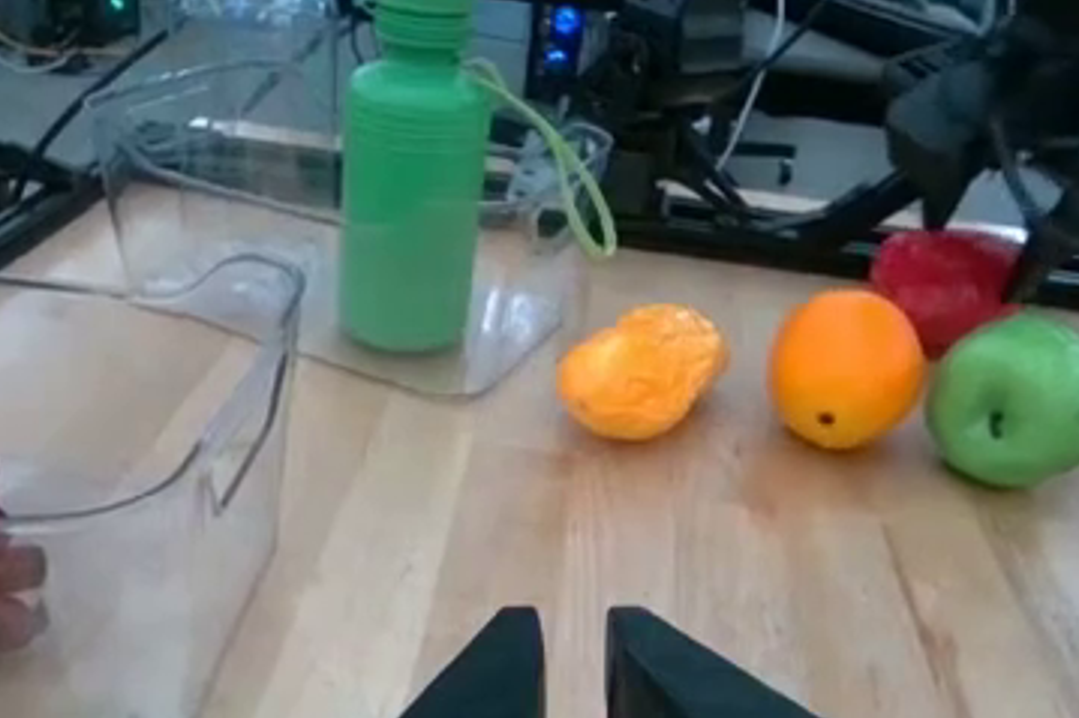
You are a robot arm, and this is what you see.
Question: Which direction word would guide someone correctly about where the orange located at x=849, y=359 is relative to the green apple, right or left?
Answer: Left

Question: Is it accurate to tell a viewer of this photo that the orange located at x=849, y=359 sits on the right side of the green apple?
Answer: No

